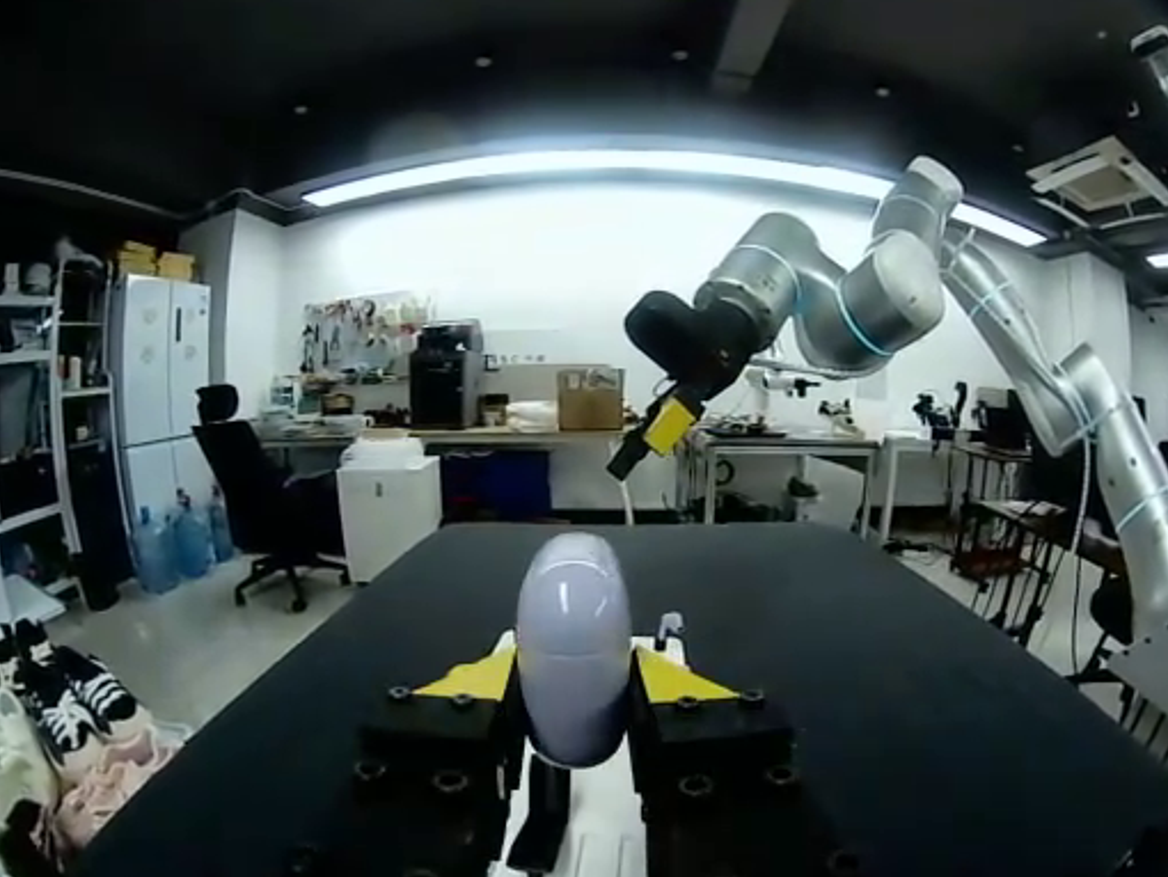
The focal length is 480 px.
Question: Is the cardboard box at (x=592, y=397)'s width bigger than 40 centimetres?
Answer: no

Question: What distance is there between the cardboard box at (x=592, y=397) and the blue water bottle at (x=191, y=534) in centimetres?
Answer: The actual distance between the cardboard box at (x=592, y=397) and the blue water bottle at (x=191, y=534) is close to 249.6 centimetres.

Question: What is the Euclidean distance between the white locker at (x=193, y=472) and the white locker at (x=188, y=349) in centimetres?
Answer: From the white locker at (x=193, y=472) to the white locker at (x=188, y=349) it is 85.6 centimetres.

